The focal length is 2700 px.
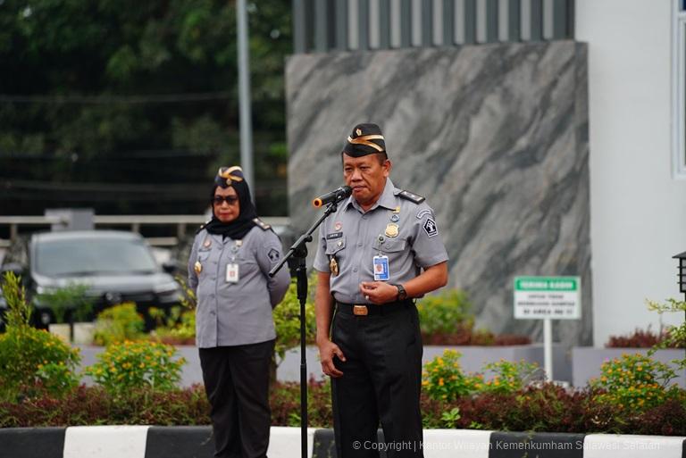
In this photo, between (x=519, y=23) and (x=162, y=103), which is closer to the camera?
(x=519, y=23)

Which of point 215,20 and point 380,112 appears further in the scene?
point 215,20

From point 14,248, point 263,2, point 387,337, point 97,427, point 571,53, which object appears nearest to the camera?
point 387,337

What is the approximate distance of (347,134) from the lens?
93.0ft

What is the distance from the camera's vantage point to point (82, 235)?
123ft

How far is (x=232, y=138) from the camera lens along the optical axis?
227 ft

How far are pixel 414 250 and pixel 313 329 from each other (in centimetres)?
678

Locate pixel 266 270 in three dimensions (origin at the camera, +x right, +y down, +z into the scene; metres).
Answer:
(-0.46, 0.25, 16.25)

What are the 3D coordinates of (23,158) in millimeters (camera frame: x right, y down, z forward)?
(-8637, -1909, 73116)

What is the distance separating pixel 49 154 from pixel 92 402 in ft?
179

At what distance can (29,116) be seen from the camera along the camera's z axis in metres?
73.9

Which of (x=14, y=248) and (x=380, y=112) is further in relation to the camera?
(x=14, y=248)

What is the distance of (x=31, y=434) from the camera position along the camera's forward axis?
57.7ft

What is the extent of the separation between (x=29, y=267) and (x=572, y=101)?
11.3 metres

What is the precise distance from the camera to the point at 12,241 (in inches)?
1507

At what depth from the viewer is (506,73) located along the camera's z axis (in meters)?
26.9

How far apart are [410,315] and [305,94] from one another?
1554 cm

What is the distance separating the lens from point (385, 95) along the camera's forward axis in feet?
92.2

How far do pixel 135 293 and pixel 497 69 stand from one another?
9.12 meters

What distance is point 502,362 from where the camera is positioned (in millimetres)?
18110

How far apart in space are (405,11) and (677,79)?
411 cm

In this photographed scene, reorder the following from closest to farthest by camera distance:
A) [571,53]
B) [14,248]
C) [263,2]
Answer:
[571,53]
[14,248]
[263,2]

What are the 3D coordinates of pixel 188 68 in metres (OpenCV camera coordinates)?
(-4.17, -4.33, 72.81)
